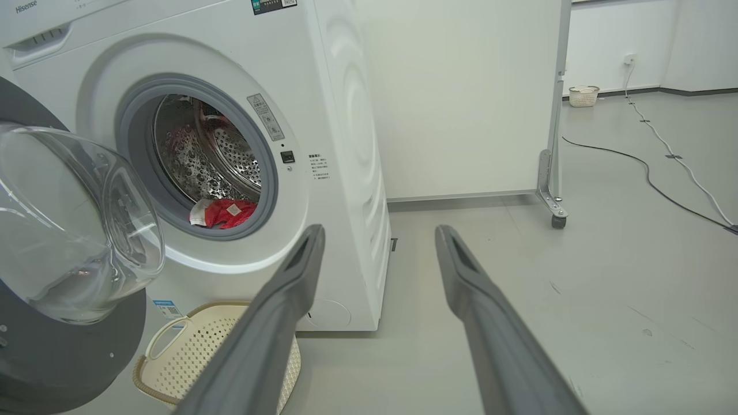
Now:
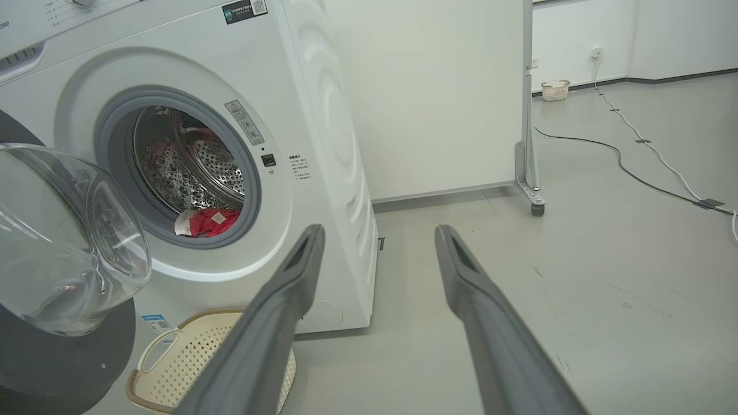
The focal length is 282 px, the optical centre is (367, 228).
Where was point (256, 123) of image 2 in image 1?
[277, 118]
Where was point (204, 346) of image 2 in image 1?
[211, 335]
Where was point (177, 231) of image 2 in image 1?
[192, 221]
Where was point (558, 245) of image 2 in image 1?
[578, 260]
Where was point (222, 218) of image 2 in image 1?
[237, 210]
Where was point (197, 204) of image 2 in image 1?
[213, 192]
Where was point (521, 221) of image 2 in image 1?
[540, 233]
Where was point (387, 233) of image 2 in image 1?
[400, 234]
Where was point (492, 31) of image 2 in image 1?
[526, 32]
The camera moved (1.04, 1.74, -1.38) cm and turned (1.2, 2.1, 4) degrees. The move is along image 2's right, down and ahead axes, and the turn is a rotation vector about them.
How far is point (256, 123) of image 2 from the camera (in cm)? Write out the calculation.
Match in image 1: (277, 118)
Lens distortion: small
Corrected for the turn = (277, 118) rotated by (-1.2, -2.1, -4) degrees = (259, 130)
Parallax in y = 130 − 123 = 7 px, too small to triangulate
Estimated depth ≈ 46.7 cm
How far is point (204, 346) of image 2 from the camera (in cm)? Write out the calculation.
Match in image 1: (211, 335)
Lens distortion: small
Corrected for the turn = (211, 335) rotated by (-1.2, -2.1, -4) degrees = (204, 355)
Parallax in y = 355 − 346 = 9 px, too small to triangulate
Estimated depth ≈ 66.4 cm
